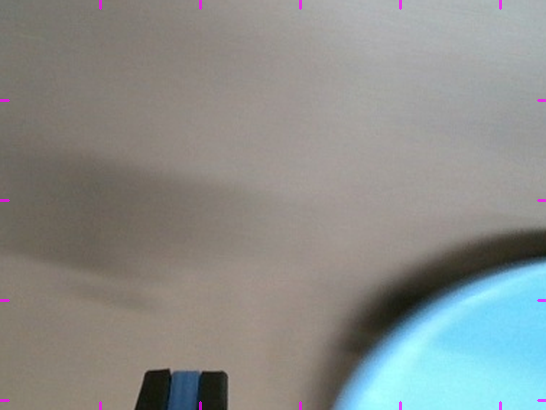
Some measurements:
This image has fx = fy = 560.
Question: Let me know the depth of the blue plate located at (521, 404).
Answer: Maybe 28.2cm.

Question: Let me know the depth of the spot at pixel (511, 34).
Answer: 21.5cm from the camera.

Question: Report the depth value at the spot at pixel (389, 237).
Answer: Depth: 24.5cm.

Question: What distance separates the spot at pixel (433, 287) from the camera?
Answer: It's 25.6cm away.

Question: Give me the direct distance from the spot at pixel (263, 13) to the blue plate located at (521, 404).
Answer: I get 22.2cm.

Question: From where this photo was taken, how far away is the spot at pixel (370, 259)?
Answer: Around 24.8cm.

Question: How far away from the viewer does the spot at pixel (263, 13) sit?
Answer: Depth: 20.5cm.

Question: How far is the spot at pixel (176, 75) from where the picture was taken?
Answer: Roughly 21.1cm from the viewpoint.

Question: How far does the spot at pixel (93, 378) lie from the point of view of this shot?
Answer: The camera is 26.5cm from the spot at pixel (93, 378).

